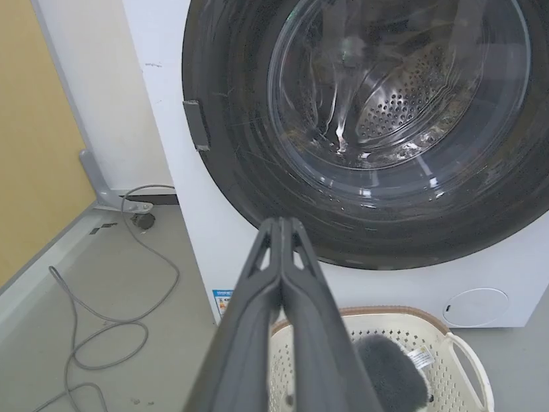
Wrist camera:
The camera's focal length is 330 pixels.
At what distance from the camera does the spot at 93,261 appear? Use cm. Answer: About 100 centimeters.
At what distance from the camera does the spot at 210,99 appear? Use cm. Answer: About 40 centimeters.
At what distance from the camera does the spot at 202,95 appear? Use cm. Answer: About 39 centimeters.
At what distance from the camera does the spot at 116,286 appear? Use cm. Answer: About 90 centimeters.
At what distance from the camera does the spot at 234,5 appear? Use cm. Answer: About 34 centimeters.
